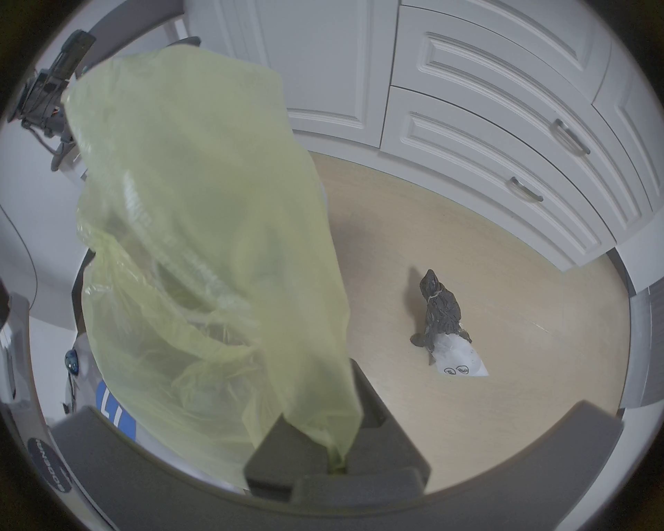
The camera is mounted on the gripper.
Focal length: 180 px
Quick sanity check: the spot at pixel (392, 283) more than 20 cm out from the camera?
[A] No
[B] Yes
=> [B] Yes
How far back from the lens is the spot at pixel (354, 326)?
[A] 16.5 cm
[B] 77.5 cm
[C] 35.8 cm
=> [C] 35.8 cm
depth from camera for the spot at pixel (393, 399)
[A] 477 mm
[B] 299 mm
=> [B] 299 mm
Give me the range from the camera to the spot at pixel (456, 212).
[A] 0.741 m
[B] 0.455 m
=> [B] 0.455 m
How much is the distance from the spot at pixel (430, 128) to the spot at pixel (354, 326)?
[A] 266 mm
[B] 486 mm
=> [B] 486 mm
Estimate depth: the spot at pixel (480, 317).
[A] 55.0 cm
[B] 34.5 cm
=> [B] 34.5 cm
